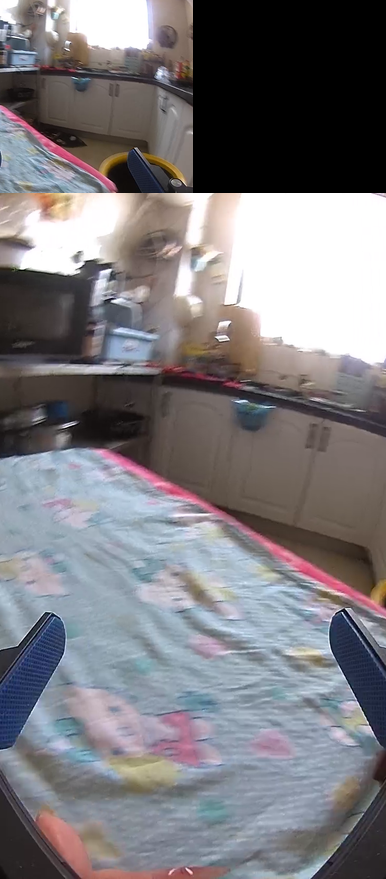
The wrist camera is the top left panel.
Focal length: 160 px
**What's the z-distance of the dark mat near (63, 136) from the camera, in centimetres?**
167.4 cm

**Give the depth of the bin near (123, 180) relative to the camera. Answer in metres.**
0.498 m

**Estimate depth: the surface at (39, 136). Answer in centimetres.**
48.6 cm

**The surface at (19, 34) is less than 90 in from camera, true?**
yes

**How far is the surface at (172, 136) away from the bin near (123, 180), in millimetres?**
447 mm

